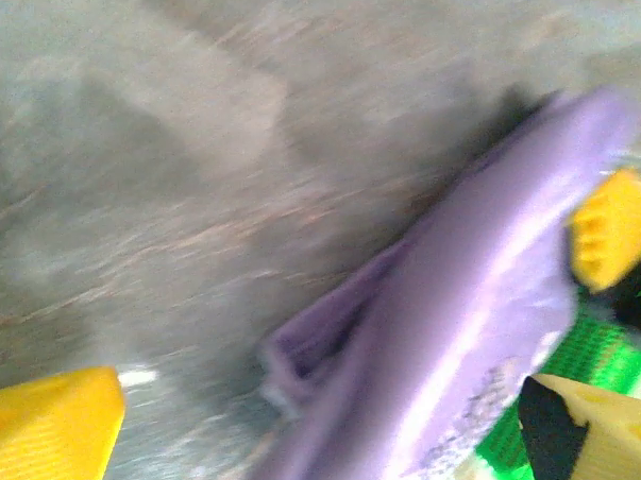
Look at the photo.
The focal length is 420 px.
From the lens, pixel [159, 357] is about 11.0 centimeters away.
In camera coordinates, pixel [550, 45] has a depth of 19.3 centimeters.
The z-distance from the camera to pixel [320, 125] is 11.5 centimeters.
